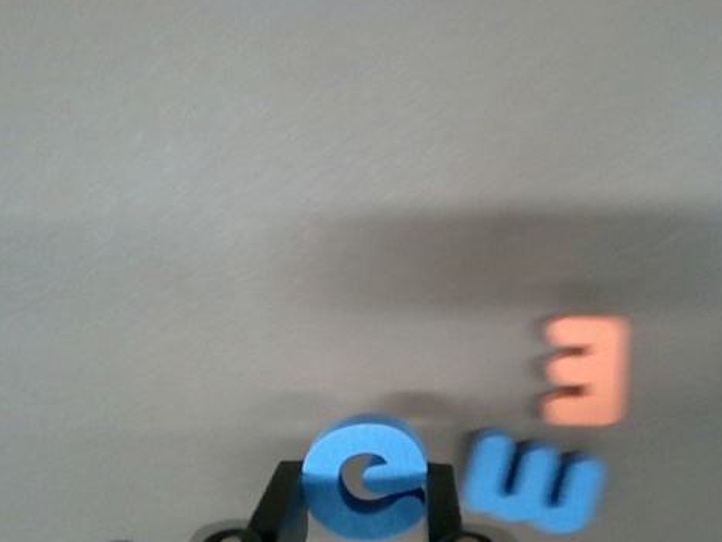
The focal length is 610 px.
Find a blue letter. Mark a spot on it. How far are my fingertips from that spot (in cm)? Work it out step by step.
Where the fingertips would meet: pixel (363, 515), depth: about 16.4 cm
Blue letter: pixel (394, 474), depth: about 15.4 cm
Forward = object depth - fingertip depth = 15.4 - 16.4 = -1.0 cm
Right of the fingertips: about 0.8 cm
Down from the fingertips: about -1.5 cm
Distance = sqrt(forward^2 + right^2 + down^2) = sqrt((-1.0)^2 + 0.8^2 + (-1.5)^2) = 2.0 cm
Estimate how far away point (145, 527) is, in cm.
19.6
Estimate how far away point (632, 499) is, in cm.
18.4
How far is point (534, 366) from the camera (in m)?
0.18
